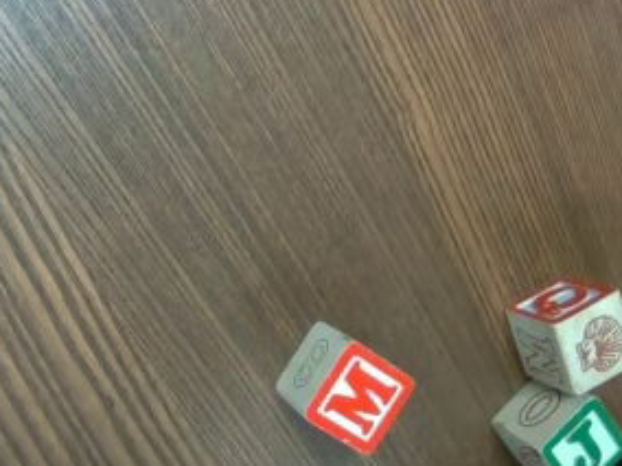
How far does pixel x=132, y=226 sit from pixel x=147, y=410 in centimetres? Close to 6.5 centimetres.
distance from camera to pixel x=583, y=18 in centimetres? Close to 28.7 centimetres.
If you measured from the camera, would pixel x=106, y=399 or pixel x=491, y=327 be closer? Pretty sure it's pixel x=106, y=399.
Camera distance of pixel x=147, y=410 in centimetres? Pixel x=147, y=410 sits about 24.1 centimetres away.
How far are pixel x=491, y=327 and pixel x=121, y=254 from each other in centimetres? Estimated: 14.7 centimetres.
